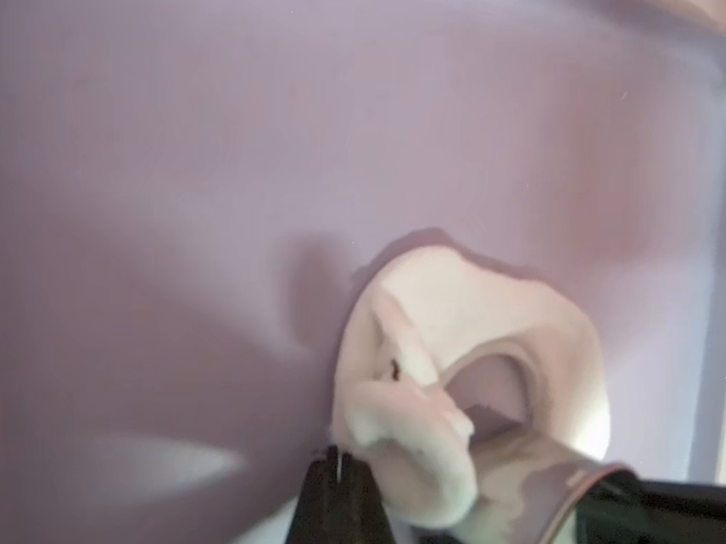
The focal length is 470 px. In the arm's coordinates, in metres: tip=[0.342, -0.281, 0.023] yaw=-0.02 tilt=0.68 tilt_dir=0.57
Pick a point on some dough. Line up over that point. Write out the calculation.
Dough: pixel (393, 391)
Where the gripper would land: (311, 465)
Error right in the image ~ 0.014 m
Error up in the image ~ 0.016 m
Image right, in the arm's axes = (cos(yaw), sin(yaw)) = (cos(-0.02), sin(-0.02)) = (1.000, -0.020)
Image up, in the arm's axes = (-sin(yaw), cos(yaw)) = (0.020, 1.000)
Move = error right * image right + error up * image up = 0.014 * (1.000, -0.020) + 0.016 * (0.020, 1.000) = (0.014, 0.016) m
New position = tip + move = (0.342, -0.281) + (0.014, 0.016) = (0.356, -0.265) m
Length of the move = sqrt(0.014**2 + 0.016**2) = 0.021 m
Lined up to begin with (within 0.02 m)? 0.021 >= 0.02, so no
